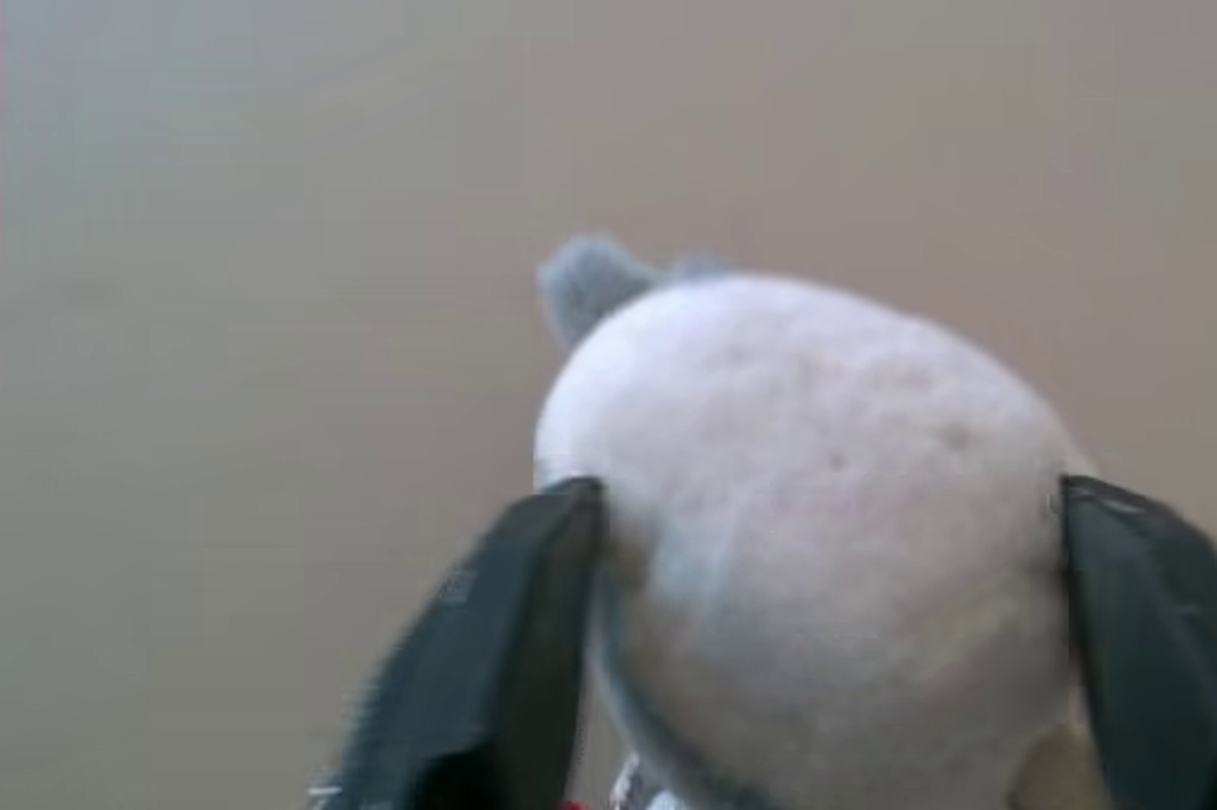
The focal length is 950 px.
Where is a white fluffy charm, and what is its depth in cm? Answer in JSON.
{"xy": [835, 646], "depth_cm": 11.5}
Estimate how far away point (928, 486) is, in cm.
12.3
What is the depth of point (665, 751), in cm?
12.1
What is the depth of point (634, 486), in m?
0.125
